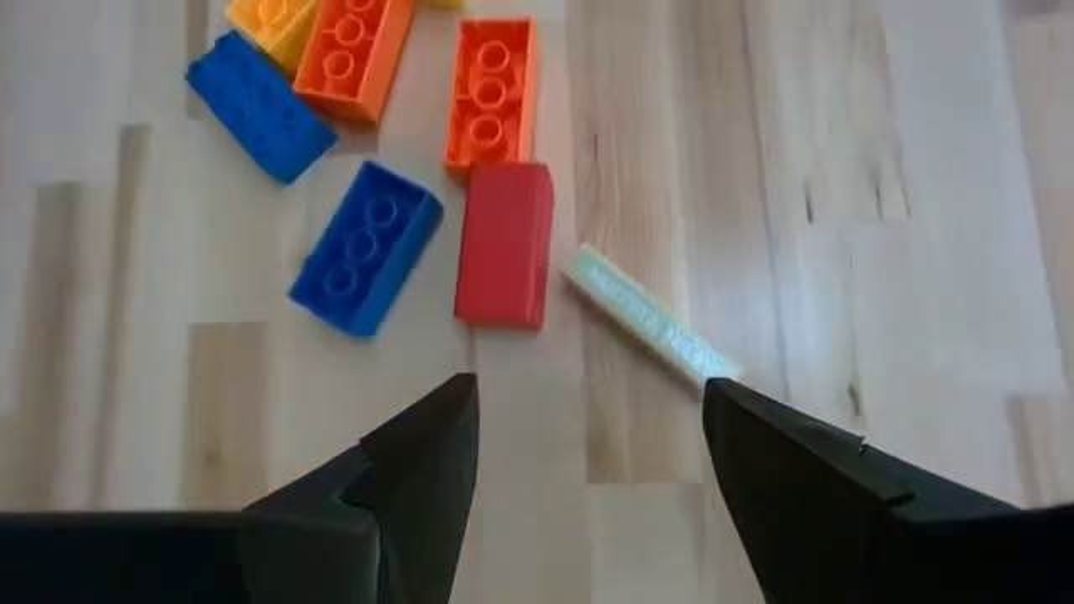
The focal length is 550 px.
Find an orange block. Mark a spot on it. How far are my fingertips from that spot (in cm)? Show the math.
Where the fingertips would meet: at (596, 398), depth ≈ 10.9 cm
Orange block: at (344, 76), depth ≈ 22.6 cm
Ahead = object depth - fingertip depth = 22.6 - 10.9 = 11.7 cm
Right of the fingertips ≈ -9.4 cm
Down from the fingertips ≈ -11.5 cm
Straight-line distance = √(ahead² + right² + down²) = √(11.7² + (-9.4)² + (-11.5)²) = 18.9 cm
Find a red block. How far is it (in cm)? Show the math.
Location: (509, 193)
Opposite edges: (497, 324), (513, 162)
Span in the image = √((513 - 497)² + (324 - 162)²) = 163 px
True span ≈ 6.1 cm
Depth = focal length × true span / span in the image = 550 × 6.1 / 163 = 20.6 cm
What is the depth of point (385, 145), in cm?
24.5
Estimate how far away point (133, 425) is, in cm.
24.0
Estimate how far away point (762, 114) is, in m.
0.225
